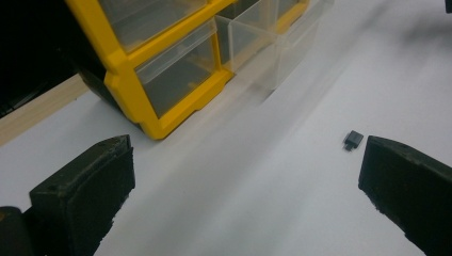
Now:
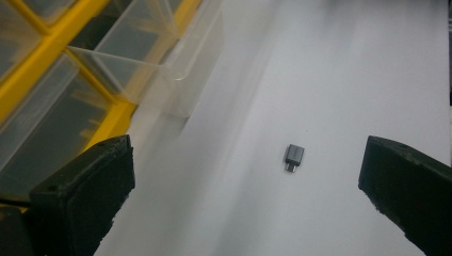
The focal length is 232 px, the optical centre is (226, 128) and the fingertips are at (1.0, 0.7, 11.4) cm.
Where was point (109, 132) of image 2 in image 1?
[206, 90]
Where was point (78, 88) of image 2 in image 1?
[195, 53]
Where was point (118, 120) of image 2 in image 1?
[217, 82]
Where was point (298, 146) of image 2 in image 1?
[358, 133]
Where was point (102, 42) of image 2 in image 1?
[241, 14]
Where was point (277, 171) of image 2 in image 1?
[336, 147]
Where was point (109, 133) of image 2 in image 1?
[205, 92]
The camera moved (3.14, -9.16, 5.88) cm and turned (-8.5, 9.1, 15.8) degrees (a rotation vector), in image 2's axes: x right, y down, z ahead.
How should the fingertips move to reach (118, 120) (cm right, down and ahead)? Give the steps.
Same point in image 1: (217, 82)
Lens distortion: small
With the camera's turn undone = (217, 82) rotated by (8.5, -9.1, -15.8) degrees = (161, 53)
Disparity in y = 53 - 120 = -67 px
Pixels from centre = 53 - 128 = -75 px
Depth = (focal length · move down - pixels from centre · move ahead) / disparity = (232 · (-9.16) - (-75) · 5.88) / (-67) = (-2125.12 - (-441)) / (-67) = -1684.12 / (-67) = 25.1 cm
Right of the camera = (x - centre x) · depth / focal length = (118 - 226) · 25.1 / 232 = -11.7 cm
Down from the camera = (y - centre y) · depth / focal length = (120 - 128) · 25.1 / 232 = -0.9 cm
From the fingertips = (right, down, depth) - fingertips = (-11.7, -0.9, 25.1) - (1.0, 0.7, 11.4) = (-12.7, -1.6, 13.7) cm
If I closed now, would that point be between the fingertips? no
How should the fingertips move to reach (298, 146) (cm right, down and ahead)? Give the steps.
Same point in image 1: (358, 133)
Lens distortion: small
With the camera's turn undone = (358, 133) rotated by (8.5, -9.1, -15.8) degrees = (307, 70)
Disparity in y = 70 - 146 = -76 px
Pixels from centre = 70 - 128 = -58 px
Depth = (focal length · move down - pixels from centre · move ahead) / disparity = (232 · (-9.16) - (-58) · 5.88) / (-76) = (-2125.12 - (-341.04)) / (-76) = -1784.08 / (-76) = 23.5 cm
Right of the camera = (x - centre x) · depth / focal length = (298 - 226) · 23.5 / 232 = 7.3 cm
Down from the camera = (y - centre y) · depth / focal length = (146 - 128) · 23.5 / 232 = 1.8 cm
From the fingertips = (right, down, depth) - fingertips = (7.3, 1.8, 23.5) - (1.0, 0.7, 11.4) = (6.3, 1.1, 12.1) cm
If I closed now, would that point be between the fingertips? no
